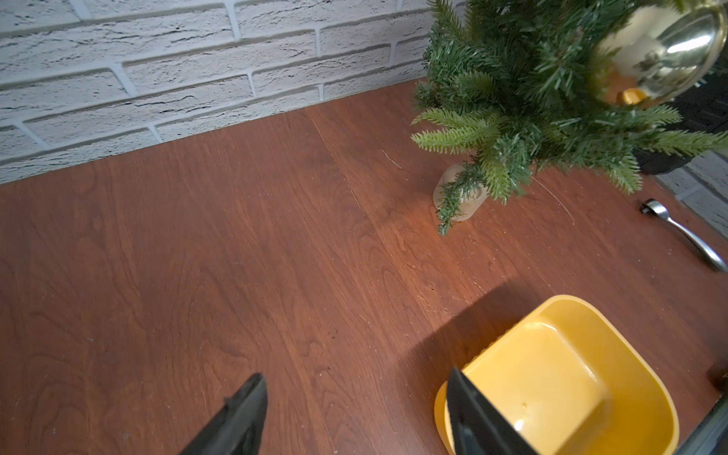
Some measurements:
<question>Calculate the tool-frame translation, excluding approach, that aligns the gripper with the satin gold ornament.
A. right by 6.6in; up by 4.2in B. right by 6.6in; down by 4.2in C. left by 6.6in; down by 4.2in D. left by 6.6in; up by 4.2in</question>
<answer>A</answer>
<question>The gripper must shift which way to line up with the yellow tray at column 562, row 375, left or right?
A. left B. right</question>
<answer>B</answer>
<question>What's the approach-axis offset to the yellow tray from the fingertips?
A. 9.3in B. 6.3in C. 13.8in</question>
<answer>B</answer>
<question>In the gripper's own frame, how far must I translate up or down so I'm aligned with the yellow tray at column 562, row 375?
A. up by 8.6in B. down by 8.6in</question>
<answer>B</answer>
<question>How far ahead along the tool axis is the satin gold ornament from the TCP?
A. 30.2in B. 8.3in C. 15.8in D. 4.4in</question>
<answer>D</answer>
